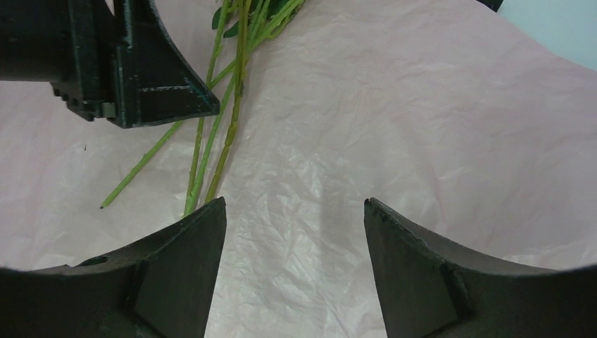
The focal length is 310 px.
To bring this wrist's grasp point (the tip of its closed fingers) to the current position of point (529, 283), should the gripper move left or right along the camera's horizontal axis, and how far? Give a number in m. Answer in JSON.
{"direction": "right", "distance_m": 0.036}

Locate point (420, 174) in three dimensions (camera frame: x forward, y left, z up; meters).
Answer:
(0.239, -0.098, -0.003)

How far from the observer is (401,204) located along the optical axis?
23.7 cm

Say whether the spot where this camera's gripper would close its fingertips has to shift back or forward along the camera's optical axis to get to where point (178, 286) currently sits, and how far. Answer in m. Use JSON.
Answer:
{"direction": "back", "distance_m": 0.060}

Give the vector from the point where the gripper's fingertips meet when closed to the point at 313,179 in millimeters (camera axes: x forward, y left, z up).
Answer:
(111, -16, 9)

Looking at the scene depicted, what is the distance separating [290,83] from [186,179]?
0.132 meters

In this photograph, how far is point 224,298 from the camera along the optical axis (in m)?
0.251

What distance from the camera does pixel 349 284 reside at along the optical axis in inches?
9.34

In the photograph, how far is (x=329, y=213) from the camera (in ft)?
0.826

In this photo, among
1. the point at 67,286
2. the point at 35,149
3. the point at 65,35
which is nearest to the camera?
the point at 67,286

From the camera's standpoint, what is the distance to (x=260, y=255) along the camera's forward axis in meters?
0.255

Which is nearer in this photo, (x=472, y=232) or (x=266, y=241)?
(x=472, y=232)

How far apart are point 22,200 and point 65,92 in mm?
172

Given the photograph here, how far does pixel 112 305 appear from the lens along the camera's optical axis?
59mm

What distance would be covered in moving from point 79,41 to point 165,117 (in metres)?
0.064

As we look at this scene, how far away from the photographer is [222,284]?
25.4cm

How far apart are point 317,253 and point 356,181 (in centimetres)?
6.7

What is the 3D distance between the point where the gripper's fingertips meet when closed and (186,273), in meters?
0.065

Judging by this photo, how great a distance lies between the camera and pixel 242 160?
0.909ft

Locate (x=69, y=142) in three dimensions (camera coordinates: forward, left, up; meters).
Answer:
(0.304, 0.229, 0.028)

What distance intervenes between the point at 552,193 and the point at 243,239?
22.6 cm

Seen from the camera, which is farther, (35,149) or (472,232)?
(35,149)

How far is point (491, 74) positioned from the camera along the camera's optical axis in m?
0.251

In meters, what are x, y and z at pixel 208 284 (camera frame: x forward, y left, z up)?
(0.119, 0.035, -0.045)

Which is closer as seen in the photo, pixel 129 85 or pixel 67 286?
pixel 67 286

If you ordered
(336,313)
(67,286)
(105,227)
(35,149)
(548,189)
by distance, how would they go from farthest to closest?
(35,149) > (105,227) > (336,313) > (548,189) > (67,286)

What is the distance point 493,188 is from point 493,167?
0.62 inches
